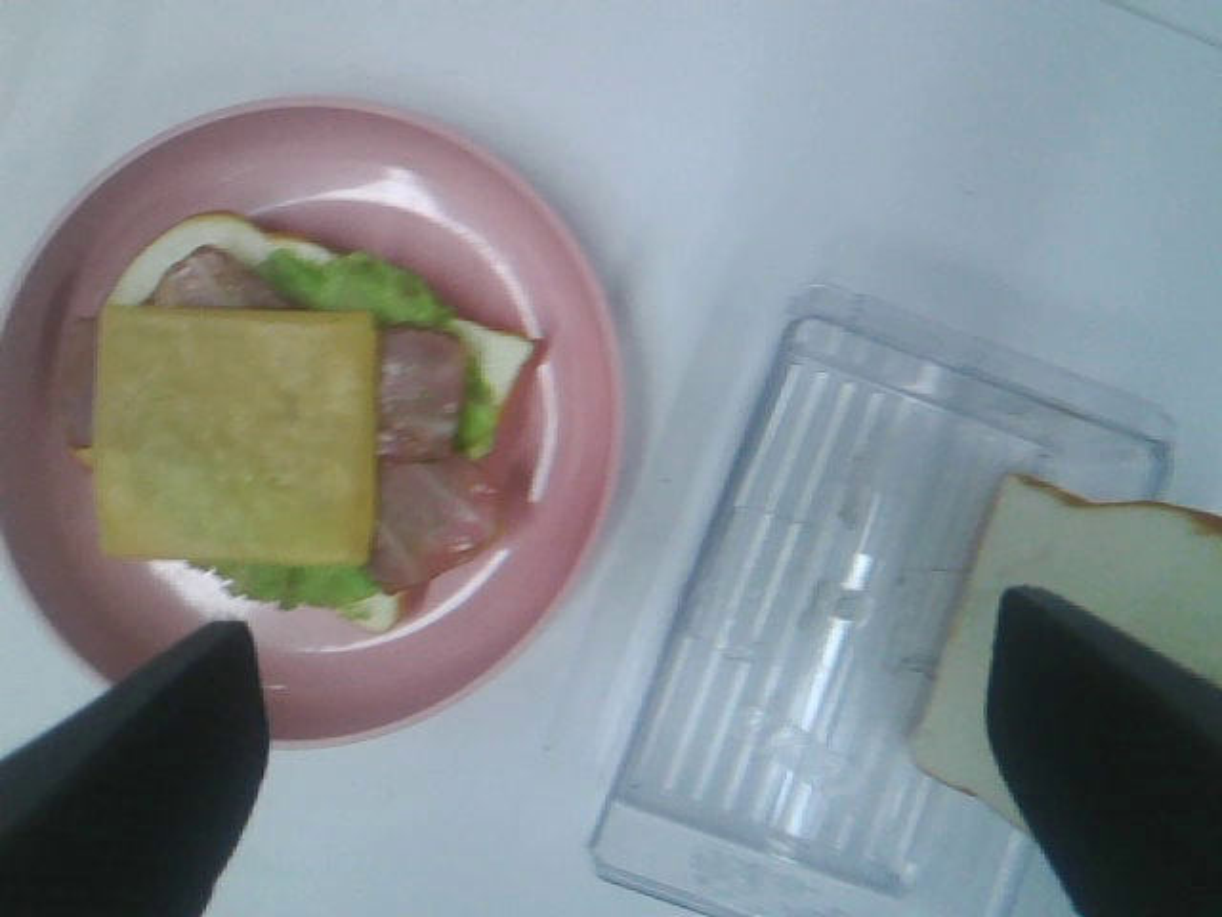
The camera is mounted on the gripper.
Is it left or right that the yellow cheese square needs to move in order to be horizontally centred in the image?
right

Camera directions only: what left/right, up/down and forward/back move takes the plate at [350, 176] to the yellow cheese square at [235, 419]?
left 0.029 m, down 0.083 m, back 0.026 m

Is the yellow cheese square over 0.2 m across? Return a boolean.
false

